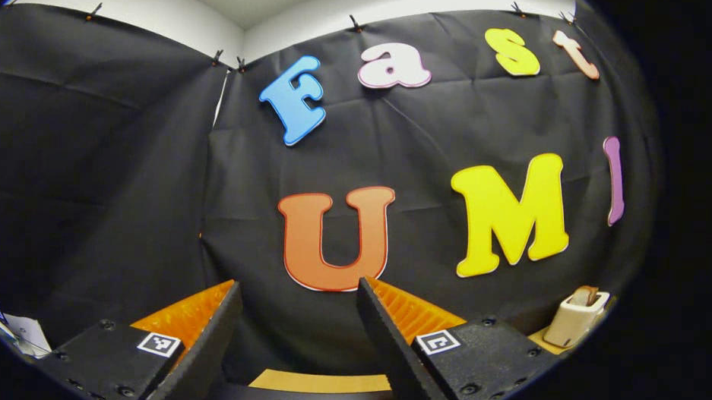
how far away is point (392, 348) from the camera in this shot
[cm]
Roughly 9 cm from the viewpoint.
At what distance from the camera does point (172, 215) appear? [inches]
Roughly 21 in from the viewpoint.
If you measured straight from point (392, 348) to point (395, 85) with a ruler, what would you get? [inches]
approx 27 in
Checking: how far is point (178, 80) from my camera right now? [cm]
It's 57 cm away.
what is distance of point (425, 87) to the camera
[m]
0.57 m, roughly.
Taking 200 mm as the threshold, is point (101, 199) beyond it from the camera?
Yes
